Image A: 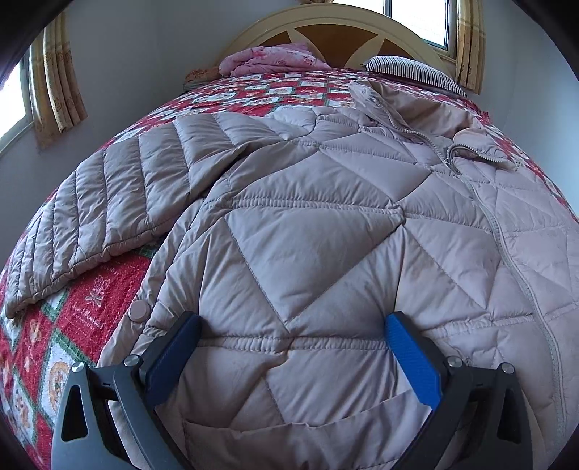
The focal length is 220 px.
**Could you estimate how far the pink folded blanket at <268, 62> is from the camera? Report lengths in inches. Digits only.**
32.9

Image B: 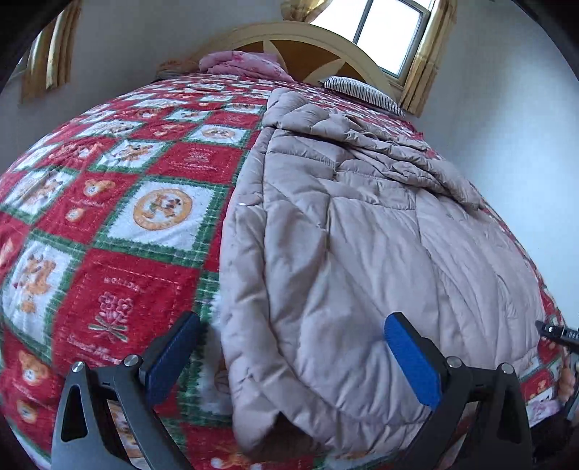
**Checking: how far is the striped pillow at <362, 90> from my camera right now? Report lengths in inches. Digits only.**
45.9

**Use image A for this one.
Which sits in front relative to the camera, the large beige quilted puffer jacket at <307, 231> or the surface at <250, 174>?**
large beige quilted puffer jacket at <307, 231>

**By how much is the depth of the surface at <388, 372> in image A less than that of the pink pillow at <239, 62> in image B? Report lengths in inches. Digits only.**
33.4

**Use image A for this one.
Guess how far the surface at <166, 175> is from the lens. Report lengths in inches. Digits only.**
6.2

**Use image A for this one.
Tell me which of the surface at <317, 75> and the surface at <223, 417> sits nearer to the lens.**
surface at <223, 417>

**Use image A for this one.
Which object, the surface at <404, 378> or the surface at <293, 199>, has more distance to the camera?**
surface at <293, 199>

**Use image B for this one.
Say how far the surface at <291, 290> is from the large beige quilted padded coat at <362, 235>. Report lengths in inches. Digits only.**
2.9

